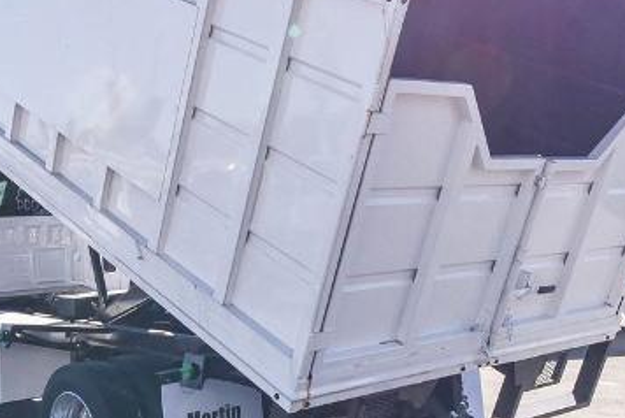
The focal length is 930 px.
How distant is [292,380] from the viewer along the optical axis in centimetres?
379

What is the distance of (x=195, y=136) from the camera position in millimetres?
4316

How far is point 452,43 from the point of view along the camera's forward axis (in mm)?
3814

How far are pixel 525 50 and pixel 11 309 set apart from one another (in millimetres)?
4389

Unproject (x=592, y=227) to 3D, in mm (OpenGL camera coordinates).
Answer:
(1481, -96, -5093)

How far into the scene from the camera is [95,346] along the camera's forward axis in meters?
5.29

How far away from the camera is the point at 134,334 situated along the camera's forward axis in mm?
5075

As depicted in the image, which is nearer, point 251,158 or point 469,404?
point 251,158

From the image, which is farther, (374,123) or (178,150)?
(178,150)

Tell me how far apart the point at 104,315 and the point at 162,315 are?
0.46m

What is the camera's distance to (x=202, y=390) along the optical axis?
178 inches

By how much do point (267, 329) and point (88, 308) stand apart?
9.02 feet

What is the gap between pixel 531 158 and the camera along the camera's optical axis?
4452 mm

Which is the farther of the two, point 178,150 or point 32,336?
point 32,336

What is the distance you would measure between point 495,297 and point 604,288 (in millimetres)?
1146

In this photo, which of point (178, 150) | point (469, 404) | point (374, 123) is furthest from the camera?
point (469, 404)

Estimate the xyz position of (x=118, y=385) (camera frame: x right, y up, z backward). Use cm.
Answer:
(-104, -95, -491)

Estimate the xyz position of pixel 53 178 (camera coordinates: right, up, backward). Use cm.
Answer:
(-151, 18, -530)

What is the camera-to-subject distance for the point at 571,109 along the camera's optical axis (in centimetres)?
463

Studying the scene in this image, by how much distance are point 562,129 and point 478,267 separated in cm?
80

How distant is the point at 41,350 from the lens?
571 centimetres

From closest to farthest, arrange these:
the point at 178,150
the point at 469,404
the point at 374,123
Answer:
the point at 374,123 < the point at 178,150 < the point at 469,404

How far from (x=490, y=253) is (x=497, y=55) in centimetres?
99
